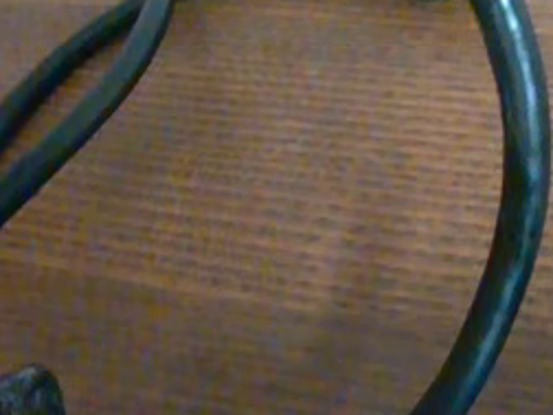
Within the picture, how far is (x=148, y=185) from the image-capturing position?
16.1cm

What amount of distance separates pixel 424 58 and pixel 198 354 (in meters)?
0.08

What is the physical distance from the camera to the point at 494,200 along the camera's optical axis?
0.427 ft

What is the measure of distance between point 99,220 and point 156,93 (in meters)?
0.03

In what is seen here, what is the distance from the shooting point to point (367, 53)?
0.521 feet

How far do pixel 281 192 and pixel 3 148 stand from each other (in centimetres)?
7.0

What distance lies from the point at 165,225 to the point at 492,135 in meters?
0.07

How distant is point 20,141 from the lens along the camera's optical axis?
179 mm

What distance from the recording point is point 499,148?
0.443 feet

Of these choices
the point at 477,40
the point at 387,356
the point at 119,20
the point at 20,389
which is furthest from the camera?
the point at 119,20

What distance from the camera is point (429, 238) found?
5.17 inches

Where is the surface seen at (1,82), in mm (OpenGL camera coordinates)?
(-68, 32, -194)

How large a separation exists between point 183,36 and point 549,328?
0.11 metres

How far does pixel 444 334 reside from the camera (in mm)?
122

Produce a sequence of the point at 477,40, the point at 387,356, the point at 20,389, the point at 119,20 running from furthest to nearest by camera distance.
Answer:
1. the point at 119,20
2. the point at 477,40
3. the point at 387,356
4. the point at 20,389

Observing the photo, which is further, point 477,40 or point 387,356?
point 477,40

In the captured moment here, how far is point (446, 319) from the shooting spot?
0.402 ft

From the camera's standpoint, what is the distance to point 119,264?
6.02 inches

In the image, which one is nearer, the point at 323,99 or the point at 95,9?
the point at 323,99

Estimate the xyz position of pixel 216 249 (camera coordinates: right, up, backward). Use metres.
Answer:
(-0.011, -0.008, -0.147)

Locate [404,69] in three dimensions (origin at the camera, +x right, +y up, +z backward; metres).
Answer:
(0.028, 0.030, -0.153)

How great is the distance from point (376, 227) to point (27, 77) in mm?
96

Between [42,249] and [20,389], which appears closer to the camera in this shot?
[20,389]
